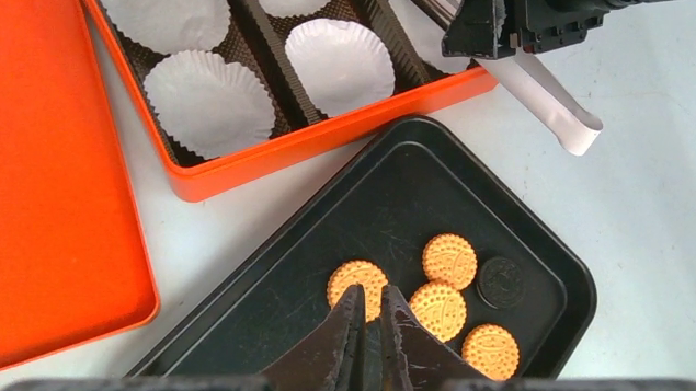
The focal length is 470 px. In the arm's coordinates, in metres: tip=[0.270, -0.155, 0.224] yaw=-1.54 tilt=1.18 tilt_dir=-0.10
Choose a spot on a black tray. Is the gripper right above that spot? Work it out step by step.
Black tray: pixel (392, 206)
Going straight down, the gripper lands at: (287, 340)
Gap right in the picture ~ 0.083 m
Gap up in the picture ~ 0.113 m
Picture right, in the arm's axes = (cos(yaw), sin(yaw)) = (cos(-1.54), sin(-1.54)) = (0.031, -1.000)
Picture up, in the arm's axes = (-sin(yaw), cos(yaw)) = (1.000, 0.031)
Move = gap right * picture right + gap up * picture up = 0.083 * (0.031, -1.000) + 0.113 * (1.000, 0.031) = (0.116, -0.079) m
Target = tip + move = (0.270, -0.155) + (0.116, -0.079) = (0.386, -0.234) m
Length of the move = sqrt(0.116**2 + (-0.079)**2) = 0.140 m
Lined up (within 0.02 m)? 0.140 >= 0.02, so no
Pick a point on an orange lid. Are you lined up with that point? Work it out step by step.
Orange lid: pixel (10, 173)
Going straight down, the gripper lands at: (287, 340)
Gap right in the picture ~ -0.193 m
Gap up in the picture ~ 0.109 m
Picture right, in the arm's axes = (cos(yaw), sin(yaw)) = (cos(-1.54), sin(-1.54)) = (0.031, -1.000)
Picture up, in the arm's axes = (-sin(yaw), cos(yaw)) = (1.000, 0.031)
Move = gap right * picture right + gap up * picture up = -0.193 * (0.031, -1.000) + 0.109 * (1.000, 0.031) = (0.103, 0.196) m
Target = tip + move = (0.270, -0.155) + (0.103, 0.196) = (0.373, 0.041) m
Length of the move = sqrt(0.103**2 + 0.196**2) = 0.221 m
Lined up (within 0.02 m)? 0.221 >= 0.02, so no
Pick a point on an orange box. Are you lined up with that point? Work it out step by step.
Orange box: pixel (327, 140)
Going straight down, the gripper lands at: (287, 340)
Gap right in the picture ~ 0.020 m
Gap up in the picture ~ 0.150 m
Picture right, in the arm's axes = (cos(yaw), sin(yaw)) = (cos(-1.54), sin(-1.54)) = (0.031, -1.000)
Picture up, in the arm's axes = (-sin(yaw), cos(yaw)) = (1.000, 0.031)
Move = gap right * picture right + gap up * picture up = 0.020 * (0.031, -1.000) + 0.150 * (1.000, 0.031) = (0.151, -0.015) m
Target = tip + move = (0.270, -0.155) + (0.151, -0.015) = (0.421, -0.170) m
Length of the move = sqrt(0.151**2 + (-0.015)**2) = 0.152 m
Lined up (within 0.02 m)? 0.152 >= 0.02, so no
